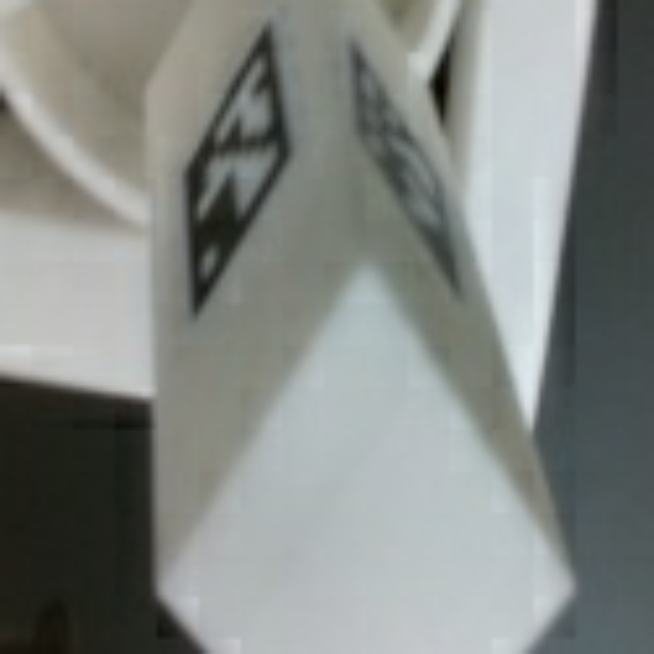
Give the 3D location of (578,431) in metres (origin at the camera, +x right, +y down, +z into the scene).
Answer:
(0.063, 0.015, 0.206)

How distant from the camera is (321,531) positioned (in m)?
0.095

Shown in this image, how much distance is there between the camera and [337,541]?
0.312 feet

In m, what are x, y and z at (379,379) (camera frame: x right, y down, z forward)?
(0.006, 0.003, 0.089)

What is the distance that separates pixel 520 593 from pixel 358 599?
19 millimetres

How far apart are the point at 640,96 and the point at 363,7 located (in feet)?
0.267

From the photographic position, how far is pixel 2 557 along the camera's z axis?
0.711 feet

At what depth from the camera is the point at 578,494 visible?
21.1 centimetres

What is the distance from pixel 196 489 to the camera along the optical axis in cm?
9.7

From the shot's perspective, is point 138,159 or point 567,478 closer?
point 138,159

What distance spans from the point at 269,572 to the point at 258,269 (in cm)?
2.0

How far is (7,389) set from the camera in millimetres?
203

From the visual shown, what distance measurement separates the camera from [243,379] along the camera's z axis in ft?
0.315

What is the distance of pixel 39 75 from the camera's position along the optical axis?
0.153m

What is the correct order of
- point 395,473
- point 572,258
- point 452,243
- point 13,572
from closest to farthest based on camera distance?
point 395,473 < point 452,243 < point 572,258 < point 13,572

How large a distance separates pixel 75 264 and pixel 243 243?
0.221 ft

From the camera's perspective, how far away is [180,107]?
13.3cm

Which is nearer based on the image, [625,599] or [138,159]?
[138,159]

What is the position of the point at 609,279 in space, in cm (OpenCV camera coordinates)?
(6.8, -0.6, 19.4)

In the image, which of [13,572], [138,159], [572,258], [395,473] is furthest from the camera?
[13,572]

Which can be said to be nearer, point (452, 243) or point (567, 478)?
point (452, 243)

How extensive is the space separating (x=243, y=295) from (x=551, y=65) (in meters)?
0.075

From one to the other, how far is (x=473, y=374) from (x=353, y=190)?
0.020 meters
